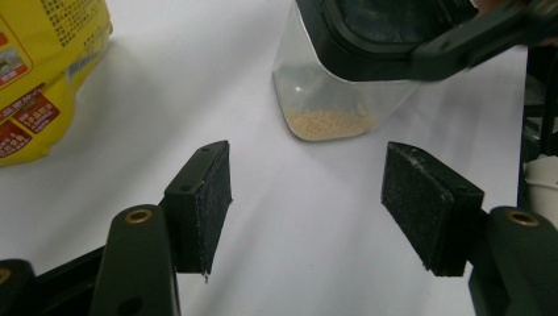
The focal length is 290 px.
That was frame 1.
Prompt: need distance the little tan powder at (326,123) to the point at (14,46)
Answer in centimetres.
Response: 16.3 centimetres

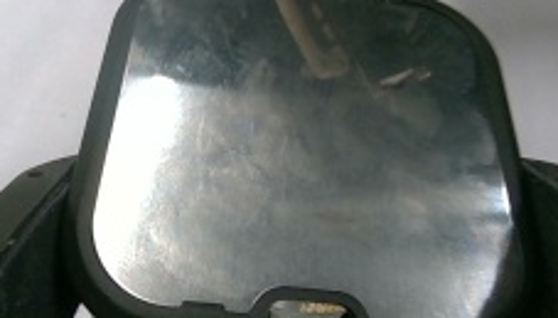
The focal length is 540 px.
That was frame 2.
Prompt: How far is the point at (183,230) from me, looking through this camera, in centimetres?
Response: 7.3 centimetres

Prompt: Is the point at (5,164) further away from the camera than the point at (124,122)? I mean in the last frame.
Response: Yes

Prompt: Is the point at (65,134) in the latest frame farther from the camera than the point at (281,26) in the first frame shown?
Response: No

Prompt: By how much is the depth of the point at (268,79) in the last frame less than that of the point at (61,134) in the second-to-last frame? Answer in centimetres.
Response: 7.4 centimetres

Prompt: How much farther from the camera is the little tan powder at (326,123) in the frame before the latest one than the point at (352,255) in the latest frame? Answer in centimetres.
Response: 12.4 centimetres

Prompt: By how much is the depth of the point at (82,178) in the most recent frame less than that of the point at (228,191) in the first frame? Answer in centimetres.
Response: 3.1 centimetres

